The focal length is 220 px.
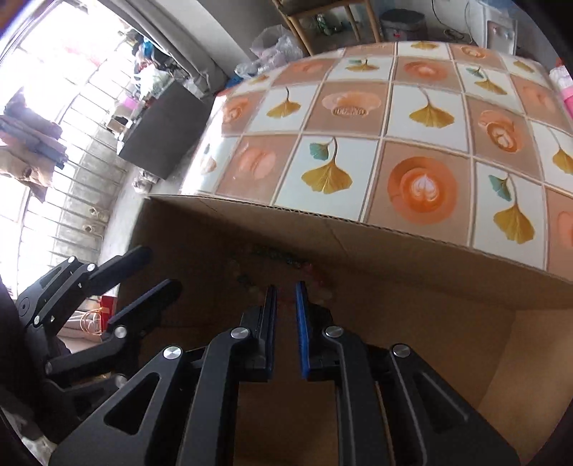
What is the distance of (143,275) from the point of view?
14.5 centimetres

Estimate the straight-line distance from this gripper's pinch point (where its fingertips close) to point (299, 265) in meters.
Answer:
0.07

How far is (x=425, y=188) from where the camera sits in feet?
0.54

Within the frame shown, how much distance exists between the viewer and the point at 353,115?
0.22 meters

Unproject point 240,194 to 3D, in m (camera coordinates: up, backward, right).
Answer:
(0.052, -0.262, -0.052)

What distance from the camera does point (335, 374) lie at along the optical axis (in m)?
0.06

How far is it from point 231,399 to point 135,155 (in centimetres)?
139.0

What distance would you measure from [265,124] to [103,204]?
2.38 metres

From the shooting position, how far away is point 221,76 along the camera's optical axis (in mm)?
1248

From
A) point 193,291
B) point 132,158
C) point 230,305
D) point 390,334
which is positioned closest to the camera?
point 390,334

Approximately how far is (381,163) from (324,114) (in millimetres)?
105

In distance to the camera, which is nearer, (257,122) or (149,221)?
(149,221)

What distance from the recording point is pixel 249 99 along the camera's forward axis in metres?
0.32

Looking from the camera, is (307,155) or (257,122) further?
(257,122)

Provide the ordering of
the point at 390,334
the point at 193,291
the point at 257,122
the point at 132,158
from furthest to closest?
the point at 132,158 → the point at 257,122 → the point at 193,291 → the point at 390,334

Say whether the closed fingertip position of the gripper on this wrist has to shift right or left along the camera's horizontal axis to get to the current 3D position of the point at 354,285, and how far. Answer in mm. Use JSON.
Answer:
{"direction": "right", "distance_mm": 57}

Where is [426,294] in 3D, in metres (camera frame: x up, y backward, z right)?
(-0.045, -0.142, 0.111)

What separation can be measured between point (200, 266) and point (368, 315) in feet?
0.52

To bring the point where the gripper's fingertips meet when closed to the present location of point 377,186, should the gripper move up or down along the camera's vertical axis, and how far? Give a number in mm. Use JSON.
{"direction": "up", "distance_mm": 83}

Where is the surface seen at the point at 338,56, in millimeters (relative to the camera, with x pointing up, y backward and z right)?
(311, -275, 94)

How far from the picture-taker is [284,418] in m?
0.16

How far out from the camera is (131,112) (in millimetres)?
1068

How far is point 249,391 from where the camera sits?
0.19 metres

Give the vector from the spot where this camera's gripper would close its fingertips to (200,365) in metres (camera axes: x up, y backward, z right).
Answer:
(-0.008, 0.066, -0.030)

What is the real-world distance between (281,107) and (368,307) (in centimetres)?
28.0

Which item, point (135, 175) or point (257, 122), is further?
point (135, 175)

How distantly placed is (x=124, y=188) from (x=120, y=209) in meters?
0.25
